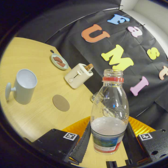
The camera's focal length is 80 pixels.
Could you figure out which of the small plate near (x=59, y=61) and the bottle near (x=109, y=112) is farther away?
The small plate is the more distant one.
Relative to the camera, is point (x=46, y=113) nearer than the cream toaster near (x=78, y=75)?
yes
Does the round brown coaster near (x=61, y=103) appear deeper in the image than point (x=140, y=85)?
no
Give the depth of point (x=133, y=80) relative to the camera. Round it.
Depth: 79 centimeters.
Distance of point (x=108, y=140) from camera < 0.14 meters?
yes
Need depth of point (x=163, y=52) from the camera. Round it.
Point (x=163, y=52) sits about 62 centimeters away.
